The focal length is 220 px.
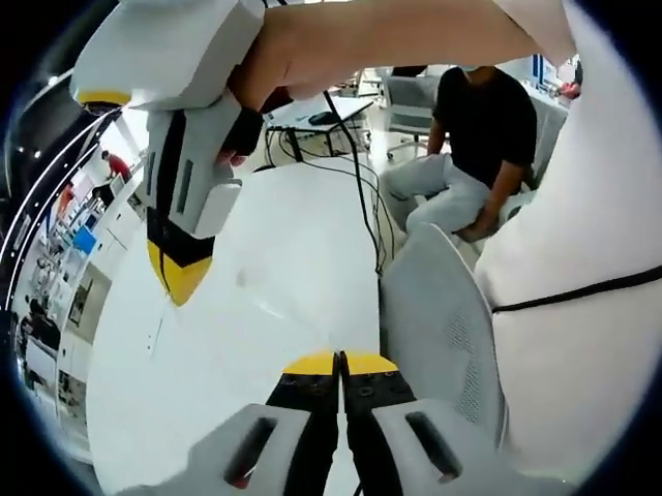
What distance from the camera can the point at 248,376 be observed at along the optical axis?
0.33 metres

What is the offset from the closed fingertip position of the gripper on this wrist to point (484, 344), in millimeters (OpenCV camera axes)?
(161, 53, 53)

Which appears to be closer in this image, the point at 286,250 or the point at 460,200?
the point at 286,250

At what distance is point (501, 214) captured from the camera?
587 millimetres

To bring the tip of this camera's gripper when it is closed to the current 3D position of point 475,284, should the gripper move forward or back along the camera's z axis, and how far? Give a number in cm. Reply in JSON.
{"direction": "forward", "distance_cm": 8.8}

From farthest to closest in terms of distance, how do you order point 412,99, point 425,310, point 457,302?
point 412,99, point 425,310, point 457,302

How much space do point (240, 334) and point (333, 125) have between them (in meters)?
0.62

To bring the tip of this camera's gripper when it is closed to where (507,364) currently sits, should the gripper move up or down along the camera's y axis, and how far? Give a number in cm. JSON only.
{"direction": "down", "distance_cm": 5.9}

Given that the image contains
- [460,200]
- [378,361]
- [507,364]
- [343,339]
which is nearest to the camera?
[378,361]

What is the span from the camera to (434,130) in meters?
0.83

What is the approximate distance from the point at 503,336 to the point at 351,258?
333 millimetres

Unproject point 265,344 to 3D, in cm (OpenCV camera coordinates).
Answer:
(-13.5, 18.2, 37.0)

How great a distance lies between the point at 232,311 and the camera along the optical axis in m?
0.43

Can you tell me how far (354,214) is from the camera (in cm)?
53.0

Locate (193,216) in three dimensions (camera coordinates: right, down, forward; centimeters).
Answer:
(-6.5, -1.5, 8.3)

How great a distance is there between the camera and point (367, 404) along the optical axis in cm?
6.0

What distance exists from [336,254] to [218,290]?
0.30 m

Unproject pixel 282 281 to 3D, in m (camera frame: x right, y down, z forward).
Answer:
(-0.114, 0.071, 0.452)

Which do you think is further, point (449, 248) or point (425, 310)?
point (425, 310)

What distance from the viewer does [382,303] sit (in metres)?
0.39

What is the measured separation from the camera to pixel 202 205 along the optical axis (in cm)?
8.1

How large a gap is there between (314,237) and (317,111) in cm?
52.0

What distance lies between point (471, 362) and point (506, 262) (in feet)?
0.39

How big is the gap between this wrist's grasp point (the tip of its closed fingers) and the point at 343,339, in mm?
252

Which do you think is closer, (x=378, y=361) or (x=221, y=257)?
(x=378, y=361)

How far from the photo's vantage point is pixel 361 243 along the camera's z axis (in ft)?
1.55

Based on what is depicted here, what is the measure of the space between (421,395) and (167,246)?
325 mm
